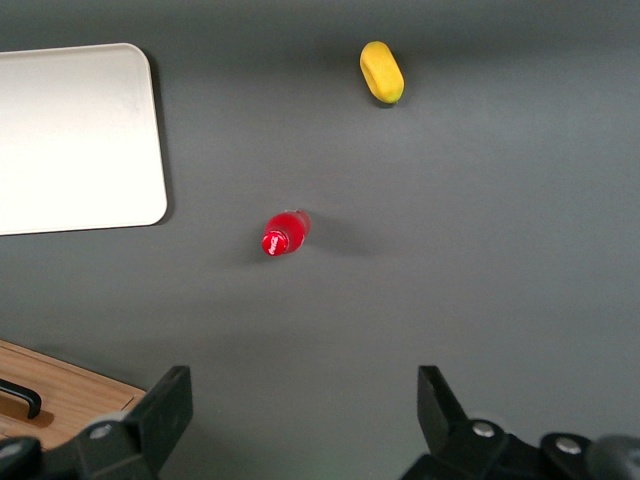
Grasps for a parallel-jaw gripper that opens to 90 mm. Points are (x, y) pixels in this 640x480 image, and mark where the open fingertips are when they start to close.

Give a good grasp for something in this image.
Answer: [[359, 85], [400, 63]]

